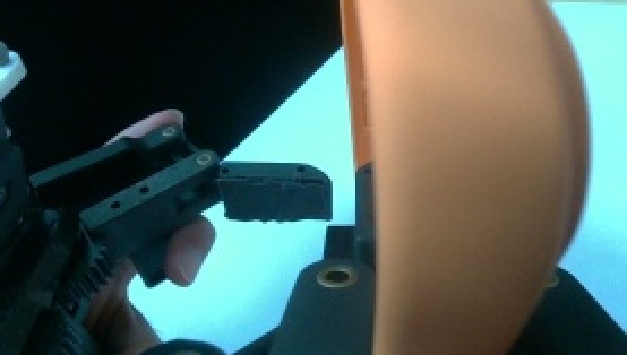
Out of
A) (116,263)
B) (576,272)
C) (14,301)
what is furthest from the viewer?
(576,272)

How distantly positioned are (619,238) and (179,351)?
24.1 cm

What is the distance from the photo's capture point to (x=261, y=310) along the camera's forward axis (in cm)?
33.2

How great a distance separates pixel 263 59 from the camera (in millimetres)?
1055

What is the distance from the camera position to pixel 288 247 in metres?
0.360

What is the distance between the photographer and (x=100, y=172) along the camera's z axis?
190mm

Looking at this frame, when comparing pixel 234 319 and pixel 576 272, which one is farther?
pixel 234 319

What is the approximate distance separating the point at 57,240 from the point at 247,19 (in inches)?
36.64

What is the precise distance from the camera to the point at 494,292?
0.150 ft

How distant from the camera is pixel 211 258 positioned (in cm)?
39.8

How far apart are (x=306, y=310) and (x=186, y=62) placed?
3.131 feet

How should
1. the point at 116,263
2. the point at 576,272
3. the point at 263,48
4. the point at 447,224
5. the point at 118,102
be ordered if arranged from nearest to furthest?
the point at 447,224 < the point at 116,263 < the point at 576,272 < the point at 118,102 < the point at 263,48

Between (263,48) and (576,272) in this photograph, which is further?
(263,48)

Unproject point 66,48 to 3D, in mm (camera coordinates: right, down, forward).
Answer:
(-403, -212, 841)

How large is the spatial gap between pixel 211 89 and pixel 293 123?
1.881 feet

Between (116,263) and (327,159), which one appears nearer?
(116,263)

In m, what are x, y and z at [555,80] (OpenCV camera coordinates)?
(0.020, -0.008, 0.039)

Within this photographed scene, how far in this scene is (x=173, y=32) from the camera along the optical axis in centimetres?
93.4

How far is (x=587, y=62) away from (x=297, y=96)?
10.80 inches

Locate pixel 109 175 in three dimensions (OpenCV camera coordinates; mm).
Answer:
(-76, -1, 192)

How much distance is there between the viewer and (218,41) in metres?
0.990

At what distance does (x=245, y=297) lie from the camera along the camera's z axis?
349 mm

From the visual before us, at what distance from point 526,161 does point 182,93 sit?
3.222 ft
